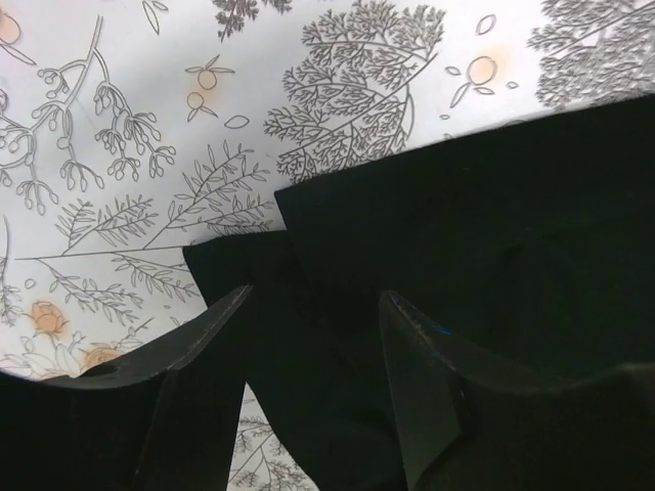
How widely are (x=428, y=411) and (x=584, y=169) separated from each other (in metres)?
0.115

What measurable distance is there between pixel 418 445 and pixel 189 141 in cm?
12.9

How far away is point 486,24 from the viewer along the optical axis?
0.129 meters

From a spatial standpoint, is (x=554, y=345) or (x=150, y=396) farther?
(x=554, y=345)

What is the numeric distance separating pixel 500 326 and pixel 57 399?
0.173 m

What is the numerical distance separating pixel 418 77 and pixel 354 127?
27 mm

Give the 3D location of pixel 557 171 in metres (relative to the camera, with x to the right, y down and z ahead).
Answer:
(0.087, -0.029, 0.146)

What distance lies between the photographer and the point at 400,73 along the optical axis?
13.8 cm

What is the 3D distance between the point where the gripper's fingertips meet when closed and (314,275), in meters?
0.025

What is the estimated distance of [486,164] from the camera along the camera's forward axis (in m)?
0.148

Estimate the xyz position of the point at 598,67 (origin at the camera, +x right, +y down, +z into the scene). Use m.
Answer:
(0.093, -0.061, 0.132)

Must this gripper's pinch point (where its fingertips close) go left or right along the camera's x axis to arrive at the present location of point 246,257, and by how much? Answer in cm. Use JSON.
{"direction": "left", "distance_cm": 3.0}

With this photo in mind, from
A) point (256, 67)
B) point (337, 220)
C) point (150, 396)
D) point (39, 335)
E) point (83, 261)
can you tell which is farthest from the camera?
point (39, 335)

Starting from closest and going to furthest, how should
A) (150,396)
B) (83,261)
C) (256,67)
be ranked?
(150,396), (256,67), (83,261)

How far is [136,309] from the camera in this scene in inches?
7.60

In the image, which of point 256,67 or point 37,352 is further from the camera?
point 37,352

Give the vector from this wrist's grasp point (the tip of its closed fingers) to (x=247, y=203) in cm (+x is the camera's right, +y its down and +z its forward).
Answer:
(-2.8, -3.7, 1.5)

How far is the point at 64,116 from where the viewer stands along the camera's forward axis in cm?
15.4

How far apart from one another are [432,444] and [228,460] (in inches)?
2.43

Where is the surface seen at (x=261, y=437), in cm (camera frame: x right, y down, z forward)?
(-3.3, 10.7, 22.6)

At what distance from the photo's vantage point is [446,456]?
7.2 centimetres

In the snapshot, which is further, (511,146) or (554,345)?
(554,345)

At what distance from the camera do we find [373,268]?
0.169 m

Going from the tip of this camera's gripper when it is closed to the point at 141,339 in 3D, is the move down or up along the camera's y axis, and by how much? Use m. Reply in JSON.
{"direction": "down", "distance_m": 0.027}

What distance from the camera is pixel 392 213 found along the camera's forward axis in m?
0.159

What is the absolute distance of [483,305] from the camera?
17.3 cm

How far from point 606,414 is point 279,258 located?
142 mm
